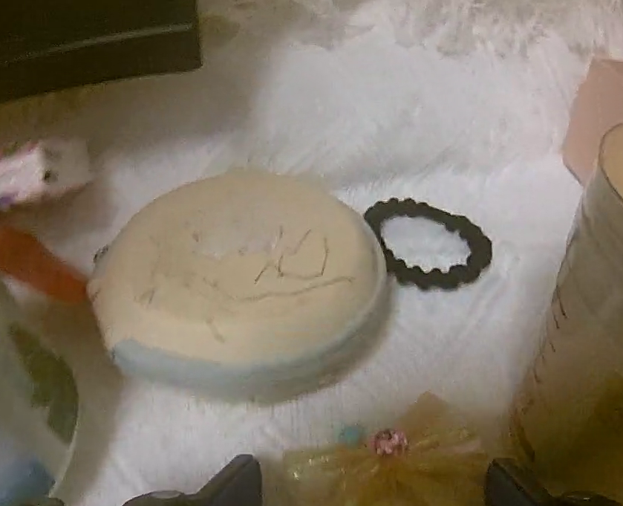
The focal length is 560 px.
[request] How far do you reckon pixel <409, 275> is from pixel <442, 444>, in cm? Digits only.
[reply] 7.9
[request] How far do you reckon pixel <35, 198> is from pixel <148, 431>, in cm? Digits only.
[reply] 10.5
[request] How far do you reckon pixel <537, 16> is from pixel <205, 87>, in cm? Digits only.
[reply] 17.7
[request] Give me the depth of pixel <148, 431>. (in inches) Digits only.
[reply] 6.3
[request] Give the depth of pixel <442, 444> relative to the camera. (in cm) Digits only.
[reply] 14.9
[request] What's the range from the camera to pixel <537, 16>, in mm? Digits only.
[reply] 266
